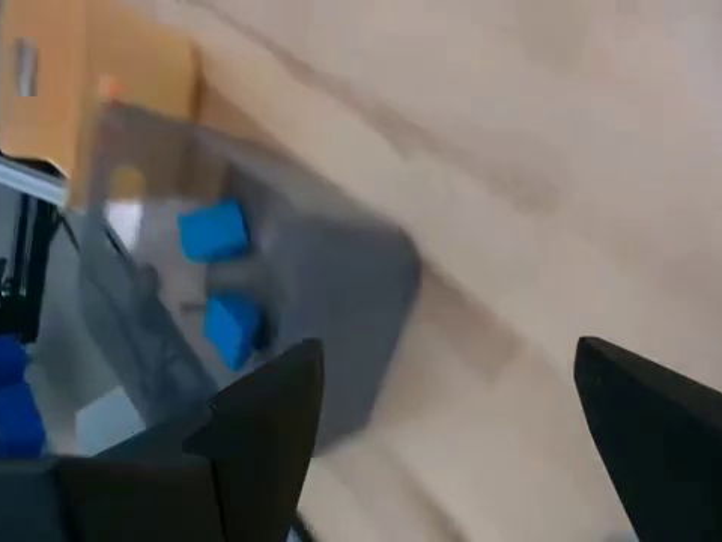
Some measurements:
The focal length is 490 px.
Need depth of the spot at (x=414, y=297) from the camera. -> 9.0 inches
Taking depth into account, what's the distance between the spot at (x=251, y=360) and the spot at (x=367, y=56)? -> 7.8 inches
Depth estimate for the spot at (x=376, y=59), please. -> 9.2 inches
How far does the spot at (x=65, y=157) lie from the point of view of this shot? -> 17.2 inches
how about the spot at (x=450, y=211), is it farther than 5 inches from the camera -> yes
